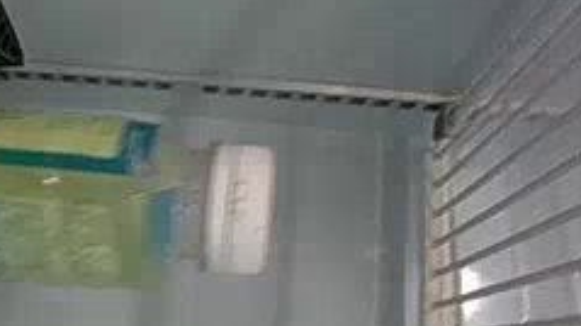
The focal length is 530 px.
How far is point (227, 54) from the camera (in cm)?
27.6
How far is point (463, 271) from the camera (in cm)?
25.5
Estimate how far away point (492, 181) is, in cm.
23.5
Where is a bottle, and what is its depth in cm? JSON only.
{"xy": [57, 198], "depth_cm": 14.4}
